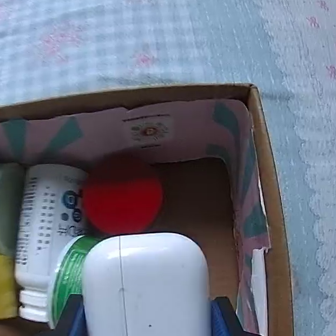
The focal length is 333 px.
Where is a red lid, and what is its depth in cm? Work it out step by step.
Pixel: (124, 198)
Edge pixels: (81, 201), (163, 190)
Span in the image = sqrt((163 - 81)^2 + (201 - 190)^2) = 83 px
Actual span ≈ 5.7 cm
Distance from the camera = focal length * actual span / span in the image = 333 * 5.7 / 83 = 22.9 cm
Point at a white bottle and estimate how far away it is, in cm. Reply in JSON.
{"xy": [49, 225], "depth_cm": 21.9}
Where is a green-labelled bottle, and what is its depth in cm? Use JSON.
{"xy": [68, 279], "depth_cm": 19.5}
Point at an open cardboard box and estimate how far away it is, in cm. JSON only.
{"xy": [276, 231], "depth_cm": 15.4}
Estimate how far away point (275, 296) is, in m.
0.15
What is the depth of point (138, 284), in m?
0.10
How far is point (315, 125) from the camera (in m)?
0.26
